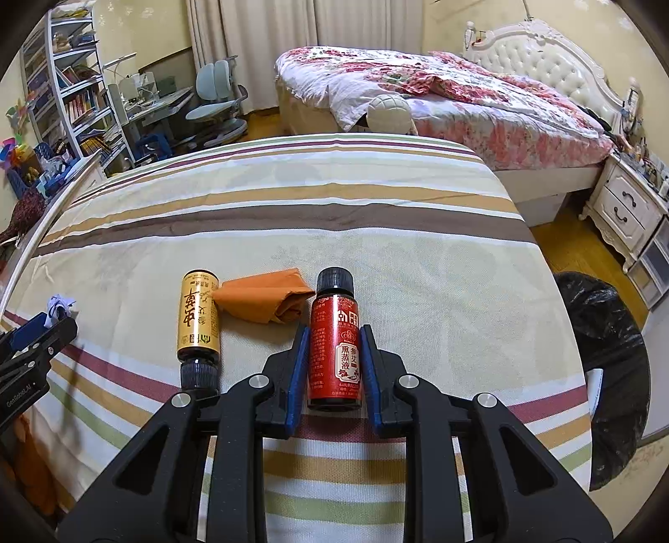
Prompt: In which direction, rightward or leftward from the camera, would a sideways sweep of the red bottle at pixel (334,346) bring it into contact with the yellow bottle at pixel (199,317)?
Response: leftward

Prompt: In a mirror-image copy of the picture, is the yellow bottle at pixel (199,317) farther left than the red bottle at pixel (334,346)?
Response: no

